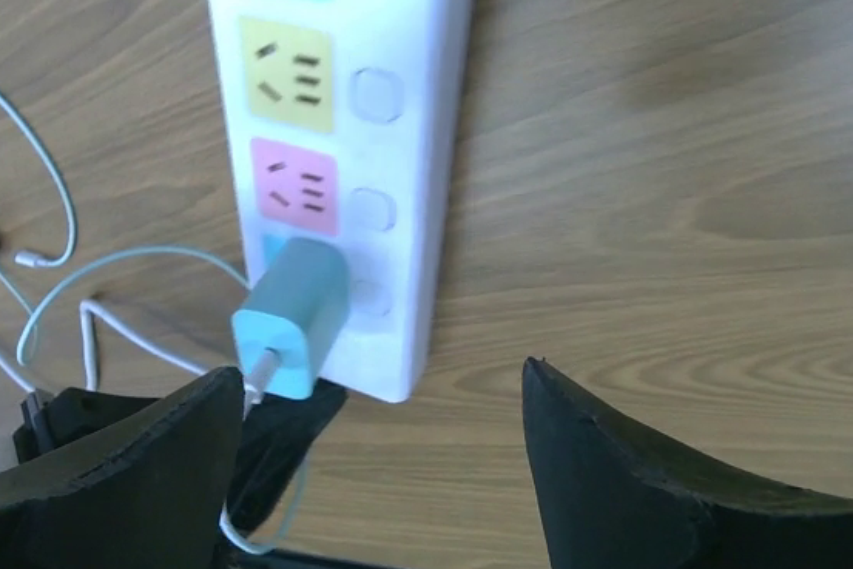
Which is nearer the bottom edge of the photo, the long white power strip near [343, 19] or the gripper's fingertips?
the gripper's fingertips
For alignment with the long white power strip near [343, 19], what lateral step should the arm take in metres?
0.011 m to the left
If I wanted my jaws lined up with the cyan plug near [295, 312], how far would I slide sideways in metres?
0.031 m to the left
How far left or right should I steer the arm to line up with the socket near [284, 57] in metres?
0.031 m to the left
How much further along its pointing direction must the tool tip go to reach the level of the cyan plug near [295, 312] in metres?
0.048 m
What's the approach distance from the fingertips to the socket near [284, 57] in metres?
0.098 m
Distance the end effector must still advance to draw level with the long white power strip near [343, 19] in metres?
0.092 m
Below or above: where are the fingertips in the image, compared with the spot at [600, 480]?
above
